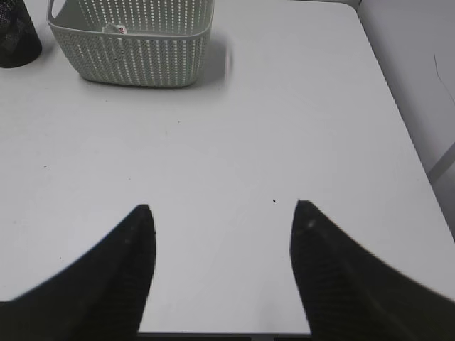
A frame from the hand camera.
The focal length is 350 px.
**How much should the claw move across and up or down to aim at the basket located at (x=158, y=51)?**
left: 8 centimeters, then up: 1 centimeter

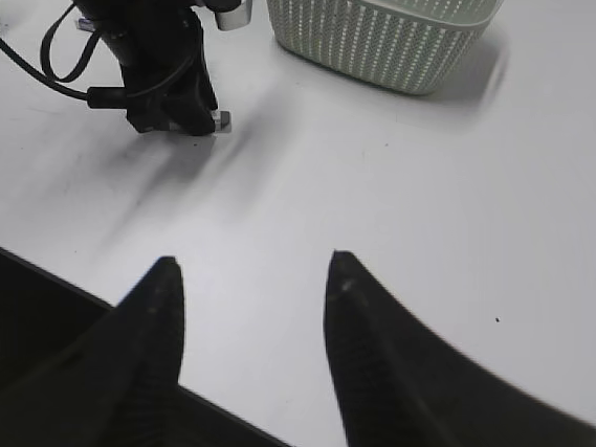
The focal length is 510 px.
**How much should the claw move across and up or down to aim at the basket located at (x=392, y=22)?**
right: 11 centimeters, then up: 2 centimeters

